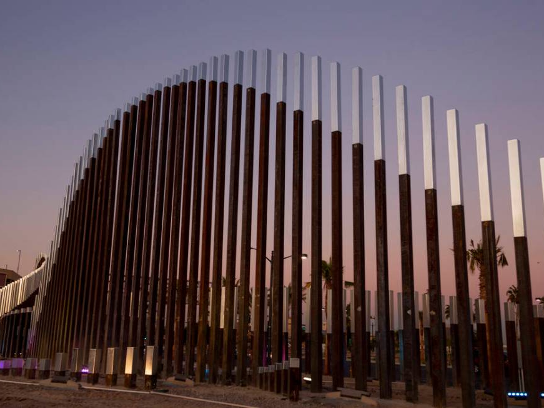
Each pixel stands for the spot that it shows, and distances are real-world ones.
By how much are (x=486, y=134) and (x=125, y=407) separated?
268 inches

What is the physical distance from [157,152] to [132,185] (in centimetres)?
153

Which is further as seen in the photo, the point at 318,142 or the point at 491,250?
the point at 318,142

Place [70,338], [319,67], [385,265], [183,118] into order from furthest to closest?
[70,338], [183,118], [319,67], [385,265]

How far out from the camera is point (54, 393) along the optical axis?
29.7 ft

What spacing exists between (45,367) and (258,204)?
5.44 m

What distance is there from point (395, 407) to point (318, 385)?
6.36 ft

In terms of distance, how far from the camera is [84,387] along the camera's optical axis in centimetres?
957

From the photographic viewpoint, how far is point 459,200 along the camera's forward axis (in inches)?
361

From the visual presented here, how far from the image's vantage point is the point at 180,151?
14.1 meters

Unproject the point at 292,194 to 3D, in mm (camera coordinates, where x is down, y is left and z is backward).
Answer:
(-184, -402, -11122)

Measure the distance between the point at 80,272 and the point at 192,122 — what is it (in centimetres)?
708

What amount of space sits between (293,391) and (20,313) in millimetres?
26171

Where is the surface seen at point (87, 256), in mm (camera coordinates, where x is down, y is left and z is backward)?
(1634, 5742, -17572)

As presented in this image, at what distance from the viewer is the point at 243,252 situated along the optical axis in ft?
38.4

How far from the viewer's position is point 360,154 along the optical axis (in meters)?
10.4

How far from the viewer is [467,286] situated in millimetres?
8737

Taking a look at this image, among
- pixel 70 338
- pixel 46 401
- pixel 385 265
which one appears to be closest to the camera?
pixel 46 401

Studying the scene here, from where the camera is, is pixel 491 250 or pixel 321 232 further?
pixel 321 232

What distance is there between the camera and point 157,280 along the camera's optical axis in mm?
13875

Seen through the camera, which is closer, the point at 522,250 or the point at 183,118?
the point at 522,250

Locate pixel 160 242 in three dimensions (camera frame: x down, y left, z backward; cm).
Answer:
(96, 282, -1424)

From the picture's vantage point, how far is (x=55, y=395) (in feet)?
29.1
